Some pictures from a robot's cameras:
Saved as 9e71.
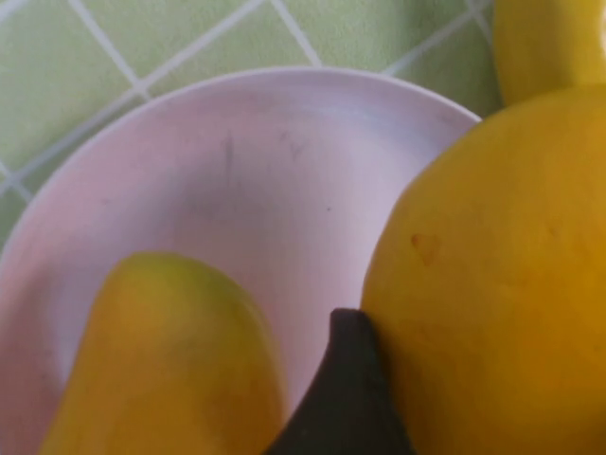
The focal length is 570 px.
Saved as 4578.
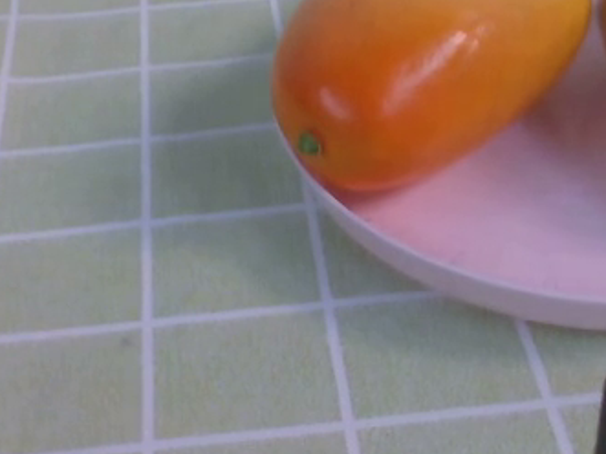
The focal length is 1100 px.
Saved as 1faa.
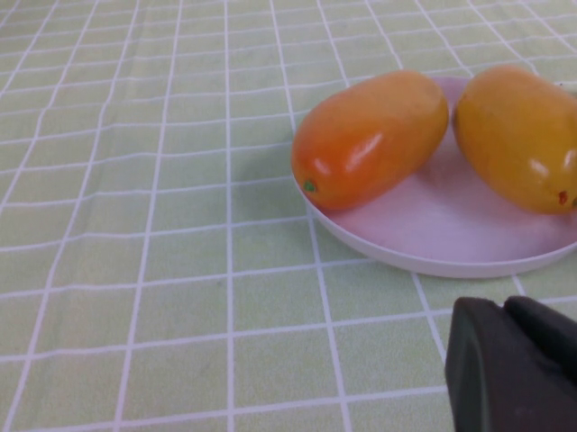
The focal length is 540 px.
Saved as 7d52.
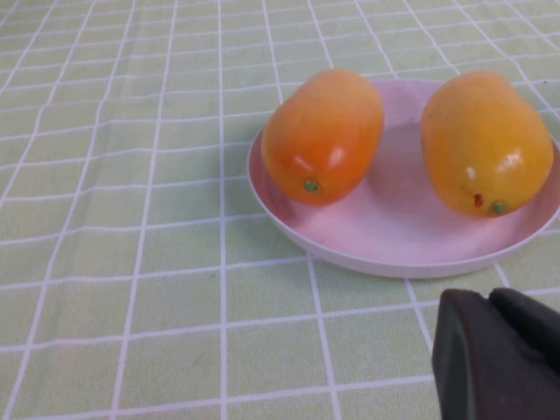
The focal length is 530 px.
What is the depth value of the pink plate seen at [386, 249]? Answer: 11.4 inches.
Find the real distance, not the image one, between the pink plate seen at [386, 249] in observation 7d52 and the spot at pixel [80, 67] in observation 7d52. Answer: 13.9 inches.
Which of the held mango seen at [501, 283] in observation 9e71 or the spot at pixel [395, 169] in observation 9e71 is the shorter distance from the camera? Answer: The held mango seen at [501, 283] in observation 9e71.
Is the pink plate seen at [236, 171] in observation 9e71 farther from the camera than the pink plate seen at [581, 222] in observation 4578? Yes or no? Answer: No.
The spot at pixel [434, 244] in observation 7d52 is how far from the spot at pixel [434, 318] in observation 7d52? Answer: 2.0 inches.
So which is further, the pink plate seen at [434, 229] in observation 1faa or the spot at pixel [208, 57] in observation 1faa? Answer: The spot at pixel [208, 57] in observation 1faa.
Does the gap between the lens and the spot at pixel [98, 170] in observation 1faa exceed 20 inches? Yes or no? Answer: No.
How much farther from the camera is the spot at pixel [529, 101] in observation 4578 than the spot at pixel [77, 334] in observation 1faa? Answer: 1.7 inches.
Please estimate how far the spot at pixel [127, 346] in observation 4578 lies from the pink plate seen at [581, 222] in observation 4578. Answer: 5.1 inches.
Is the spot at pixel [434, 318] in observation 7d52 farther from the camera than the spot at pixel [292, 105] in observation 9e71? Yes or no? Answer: Yes.
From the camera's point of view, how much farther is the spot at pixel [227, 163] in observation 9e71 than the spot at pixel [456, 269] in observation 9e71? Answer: 3.6 inches.
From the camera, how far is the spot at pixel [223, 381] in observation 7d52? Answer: 9.5 inches.
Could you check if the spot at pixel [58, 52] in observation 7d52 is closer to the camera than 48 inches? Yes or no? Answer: Yes.
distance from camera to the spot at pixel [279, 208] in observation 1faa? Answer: 13.1 inches.
